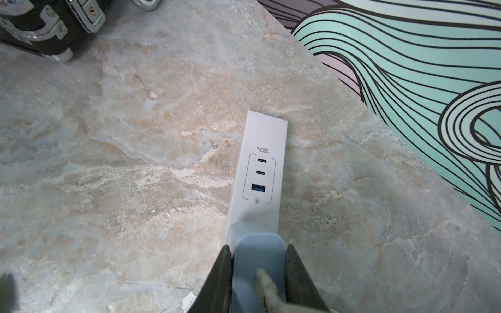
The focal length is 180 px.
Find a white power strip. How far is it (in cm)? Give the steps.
Location: (256, 189)
Edge pixels: (233, 180), (281, 184)
Apparent span = sqrt((281 - 233)**2 + (184 - 180)**2) = 48 px
Real span ~ 4.6 cm
Distance = focal length * real span / apparent span = 180 * 4.6 / 48 = 17.2 cm
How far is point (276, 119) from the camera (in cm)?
19.0
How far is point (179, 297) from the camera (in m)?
0.149
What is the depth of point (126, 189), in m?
0.163
